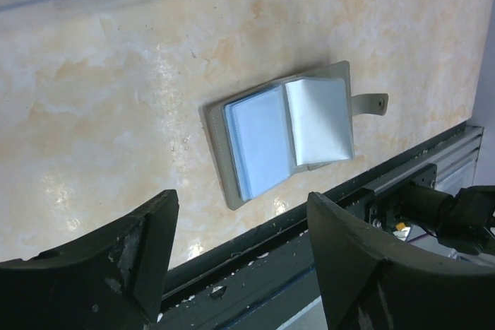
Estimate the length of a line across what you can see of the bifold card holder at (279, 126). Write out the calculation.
Real size ≈ 17.6 cm
Edges: (216, 160), (382, 93)
Size in the image = √((382 - 216)² + (160 - 93)²) = 179 px
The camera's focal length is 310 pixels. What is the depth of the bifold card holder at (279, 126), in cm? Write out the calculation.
Distance from the camera = focal length × real size / size in the image = 310 × 17.6 / 179 = 30.5 cm
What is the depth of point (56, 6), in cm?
17.9
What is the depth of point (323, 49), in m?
0.32
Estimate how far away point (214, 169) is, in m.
0.28
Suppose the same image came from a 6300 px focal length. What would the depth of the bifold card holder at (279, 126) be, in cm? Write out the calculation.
Distance from the camera = focal length × real size / size in the image = 6300 × 17.6 / 179 = 619.4 cm
